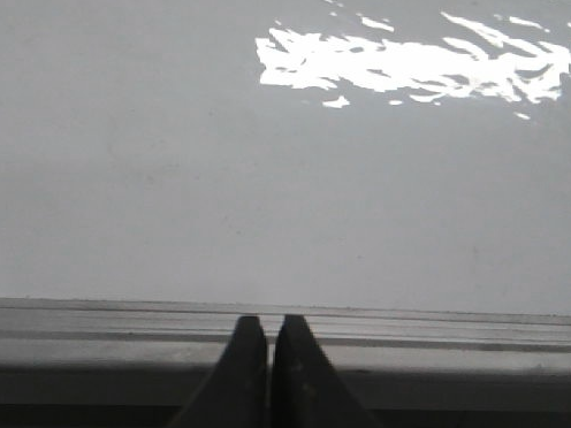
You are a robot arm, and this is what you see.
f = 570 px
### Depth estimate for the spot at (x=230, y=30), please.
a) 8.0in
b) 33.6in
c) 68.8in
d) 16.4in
a)

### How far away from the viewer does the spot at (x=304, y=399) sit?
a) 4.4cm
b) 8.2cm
b)

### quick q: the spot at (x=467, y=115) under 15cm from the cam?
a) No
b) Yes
a)

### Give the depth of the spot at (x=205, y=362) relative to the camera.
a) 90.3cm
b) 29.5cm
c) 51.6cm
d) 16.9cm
d)

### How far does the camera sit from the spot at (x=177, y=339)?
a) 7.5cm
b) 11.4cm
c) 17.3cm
c)

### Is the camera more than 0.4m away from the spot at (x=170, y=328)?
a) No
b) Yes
a)

